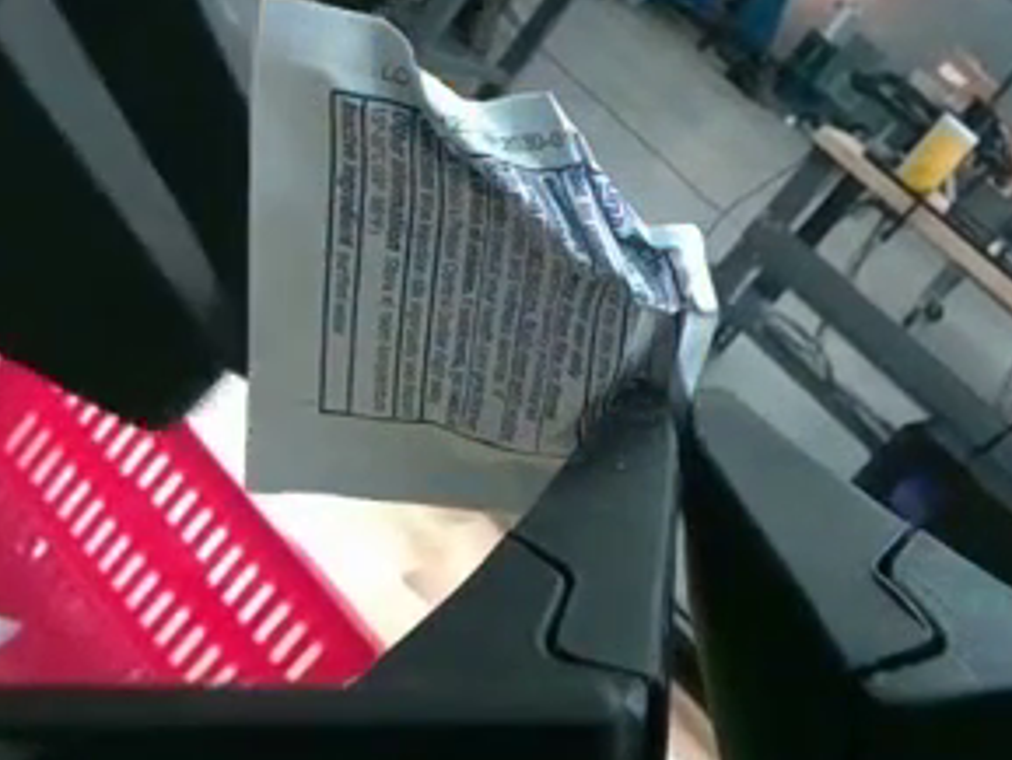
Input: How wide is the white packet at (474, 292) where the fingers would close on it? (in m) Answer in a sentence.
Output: The estimated width of the white packet at (474, 292) is 0.043m.
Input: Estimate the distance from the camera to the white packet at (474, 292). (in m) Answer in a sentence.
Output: The distance from the camera to the white packet at (474, 292) is 0.107m.
